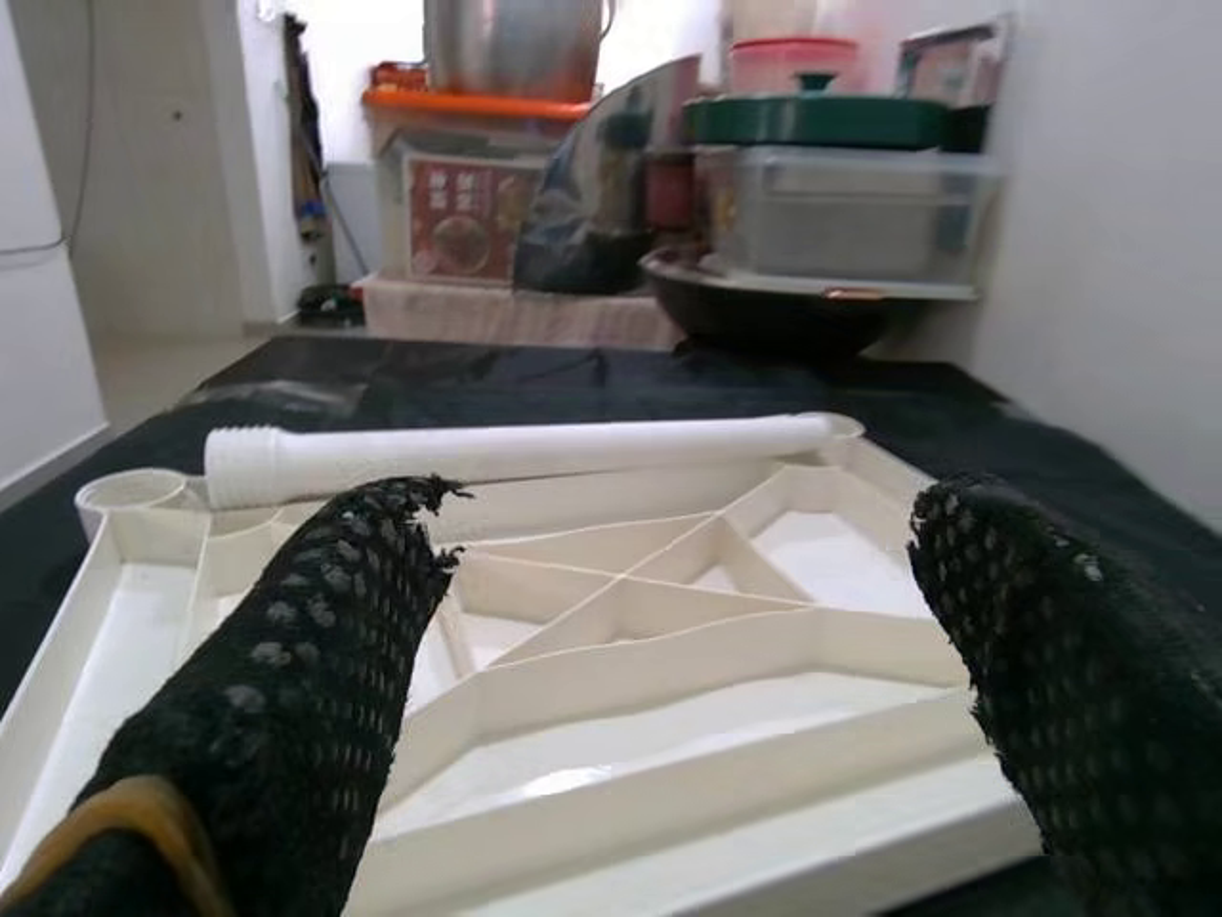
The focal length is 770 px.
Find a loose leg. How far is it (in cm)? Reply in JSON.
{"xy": [518, 457], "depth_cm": 45.7}
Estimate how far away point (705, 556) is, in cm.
42.5
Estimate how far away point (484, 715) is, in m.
0.288
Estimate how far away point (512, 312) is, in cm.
117.6
